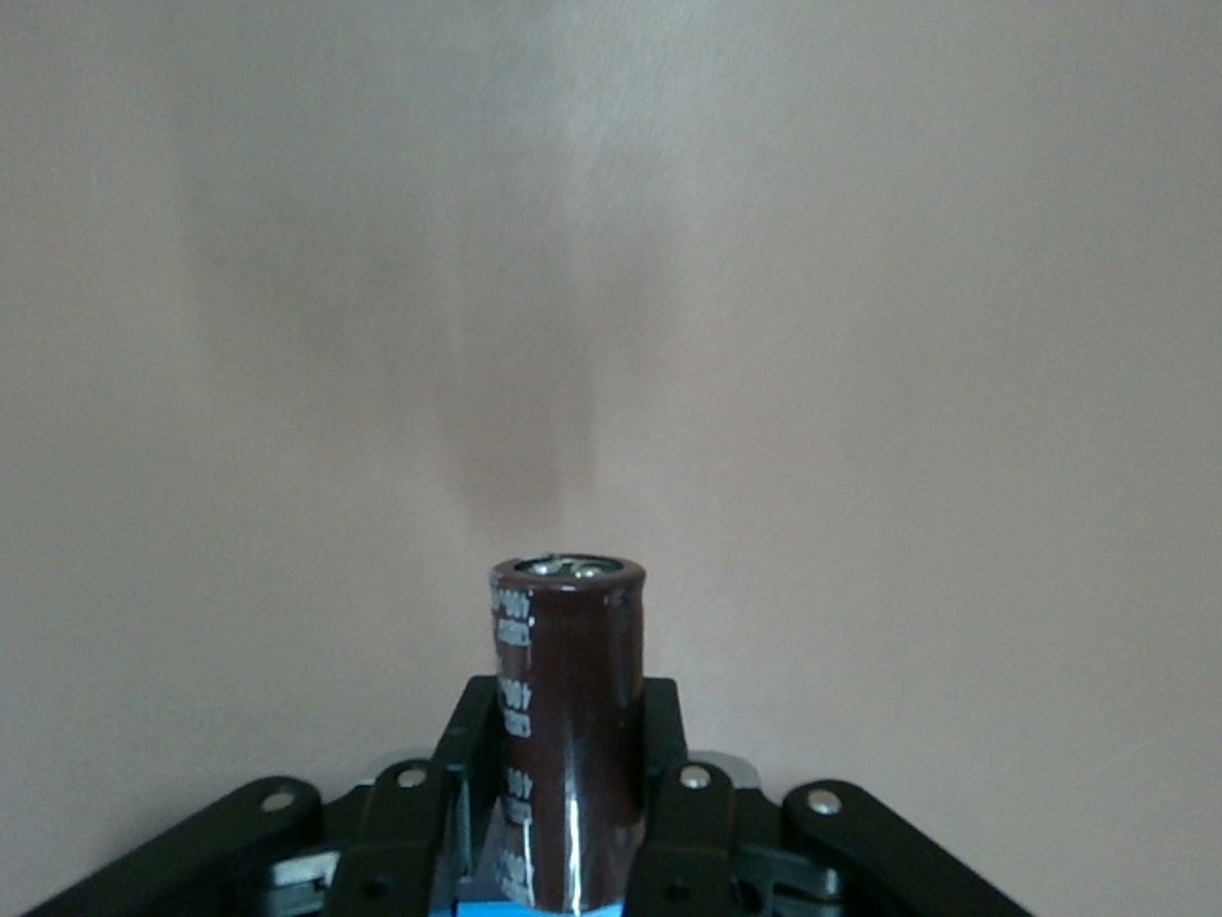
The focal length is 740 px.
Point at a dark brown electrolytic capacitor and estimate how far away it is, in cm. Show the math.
Location: (569, 715)
Opposite edges: (505, 735), (642, 735)
Size in pixels = 642 - 505 = 137 px
True size ≈ 2.5 cm
Distance from the camera = focal length · true size / size in pixels = 740 · 2.5 / 137 = 13.5 cm
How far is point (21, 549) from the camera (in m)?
0.225
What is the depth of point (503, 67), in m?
0.214
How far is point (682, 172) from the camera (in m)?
0.222
